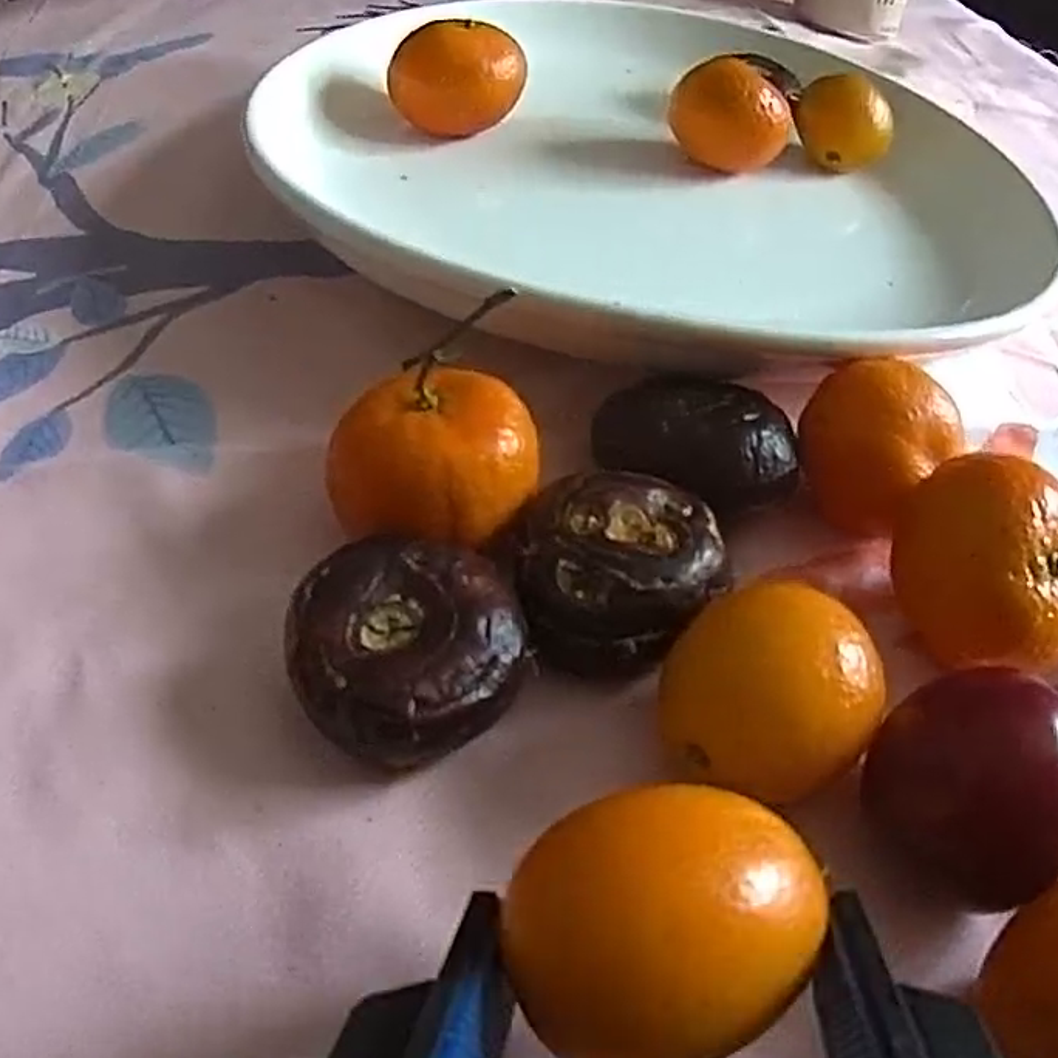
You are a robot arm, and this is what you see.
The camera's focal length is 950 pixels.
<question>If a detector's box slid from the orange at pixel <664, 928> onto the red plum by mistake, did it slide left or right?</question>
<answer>right</answer>
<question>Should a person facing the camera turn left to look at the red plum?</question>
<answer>yes</answer>
